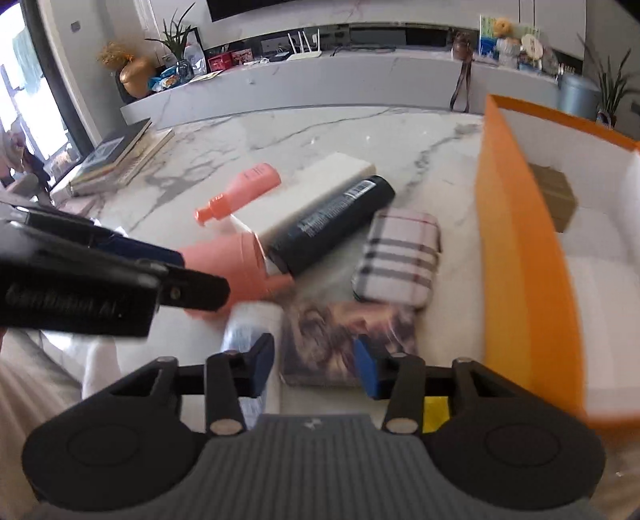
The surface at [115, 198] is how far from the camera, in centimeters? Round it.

Roughly 44 cm.

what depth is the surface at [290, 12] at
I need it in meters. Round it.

Depth: 1.31 m.

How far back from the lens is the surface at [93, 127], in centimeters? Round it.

About 182 cm from the camera.

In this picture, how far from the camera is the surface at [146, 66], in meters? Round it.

Somewhere near 1.63 m.

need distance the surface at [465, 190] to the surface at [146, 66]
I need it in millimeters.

Best guess: 2464 mm.

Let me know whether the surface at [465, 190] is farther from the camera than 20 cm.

Yes

